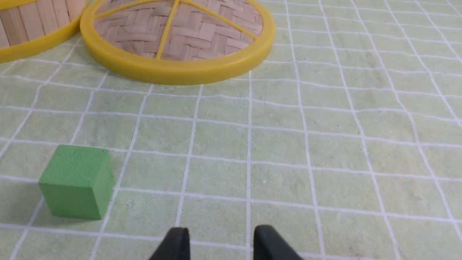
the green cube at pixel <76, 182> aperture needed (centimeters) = 4.9
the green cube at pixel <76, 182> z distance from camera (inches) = 9.1
